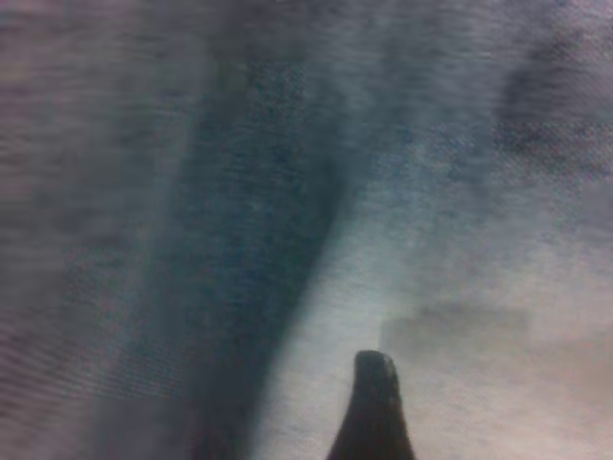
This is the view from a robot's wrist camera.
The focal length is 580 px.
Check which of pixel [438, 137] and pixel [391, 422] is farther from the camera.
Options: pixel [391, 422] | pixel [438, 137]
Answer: pixel [438, 137]
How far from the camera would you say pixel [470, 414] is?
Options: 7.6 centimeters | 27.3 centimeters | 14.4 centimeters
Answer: 14.4 centimeters
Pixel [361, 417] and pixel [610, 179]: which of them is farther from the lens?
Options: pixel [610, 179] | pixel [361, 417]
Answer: pixel [610, 179]
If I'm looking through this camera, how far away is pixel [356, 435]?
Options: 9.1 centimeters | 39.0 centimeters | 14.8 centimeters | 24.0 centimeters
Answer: 9.1 centimeters
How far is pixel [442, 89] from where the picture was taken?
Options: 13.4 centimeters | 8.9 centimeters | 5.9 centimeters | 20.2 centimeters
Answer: 13.4 centimeters
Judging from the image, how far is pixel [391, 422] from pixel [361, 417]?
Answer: 0.5 centimeters.
